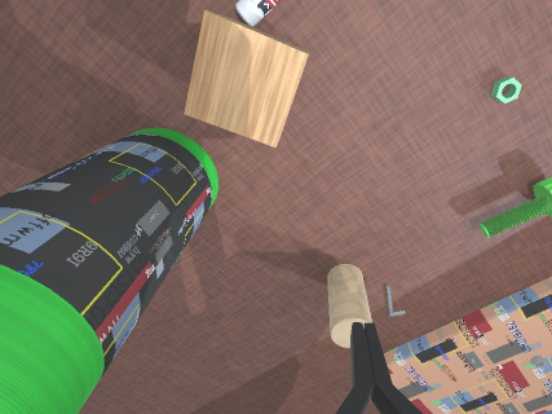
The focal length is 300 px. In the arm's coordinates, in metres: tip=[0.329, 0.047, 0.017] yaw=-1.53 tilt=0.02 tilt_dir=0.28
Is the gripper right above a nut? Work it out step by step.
Nut: pixel (511, 93)
Spot straight below the gripper: (343, 217)
Offset right in the image ≈ 0.093 m
Offset up in the image ≈ 0.093 m
Image right, in the arm's axes = (cos(yaw), sin(yaw)) = (cos(-1.53), sin(-1.53)) = (0.041, -0.999)
Image up, in the arm's axes = (-sin(yaw), cos(yaw)) = (0.999, 0.041)
Move = offset right × image right + offset up × image up = 0.093 × (0.041, -0.999) + 0.093 × (0.999, 0.041) = (0.097, -0.089) m
Target = tip + move = (0.329, 0.047) + (0.097, -0.089) = (0.426, -0.042) m
Length of the move = √(0.097² + (-0.089)²) = 0.132 m
Lined up (within 0.02 m)? 0.132 ≥ 0.02, so no
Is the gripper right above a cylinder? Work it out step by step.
Cylinder: pixel (347, 302)
Spot straight below the gripper: (343, 217)
Offset right in the image ≈ 0.003 m
Offset up in the image ≈ -0.043 m
Image right, in the arm's axes = (cos(yaw), sin(yaw)) = (cos(-1.53), sin(-1.53)) = (0.041, -0.999)
Image up, in the arm's axes = (-sin(yaw), cos(yaw)) = (0.999, 0.041)
Move = offset right × image right + offset up × image up = 0.003 × (0.041, -0.999) + (-0.043) × (0.999, 0.041) = (-0.043, -0.005) m
Target = tip + move = (0.329, 0.047) + (-0.043, -0.005) = (0.286, 0.042) m
Length of the move = √((-0.043)² + (-0.005)²) = 0.043 m
Lined up (within 0.02 m)? 0.043 ≥ 0.02, so no
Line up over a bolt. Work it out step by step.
Bolt: pixel (548, 201)
Spot straight below the gripper: (343, 217)
Offset right in the image ≈ 0.131 m
Offset up in the image ≈ 0.029 m
Image right, in the arm's axes = (cos(yaw), sin(yaw)) = (cos(-1.53), sin(-1.53)) = (0.041, -0.999)
Image up, in the arm's axes = (-sin(yaw), cos(yaw)) = (0.999, 0.041)
Move = offset right × image right + offset up × image up = 0.131 × (0.041, -0.999) + 0.029 × (0.999, 0.041) = (0.034, -0.130) m
Target = tip + move = (0.329, 0.047) + (0.034, -0.130) = (0.363, -0.083) m
Length of the move = √(0.034² + (-0.130)²) = 0.134 m
Lined up to begin with (within 0.02 m)? 0.134 ≥ 0.02, so no
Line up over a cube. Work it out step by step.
Cube: pixel (243, 79)
Spot straight below the gripper: (343, 217)
Offset right in the image ≈ -0.057 m
Offset up in the image ≈ 0.097 m
Image right, in the arm's axes = (cos(yaw), sin(yaw)) = (cos(-1.53), sin(-1.53)) = (0.041, -0.999)
Image up, in the arm's axes = (-sin(yaw), cos(yaw)) = (0.999, 0.041)
Move = offset right × image right + offset up × image up = -0.057 × (0.041, -0.999) + 0.097 × (0.999, 0.041) = (0.095, 0.061) m
Target = tip + move = (0.329, 0.047) + (0.095, 0.061) = (0.424, 0.108) m
Length of the move = √(0.095² + 0.061²) = 0.113 m
Lined up to begin with (within 0.02 m)? 0.113 ≥ 0.02, so no
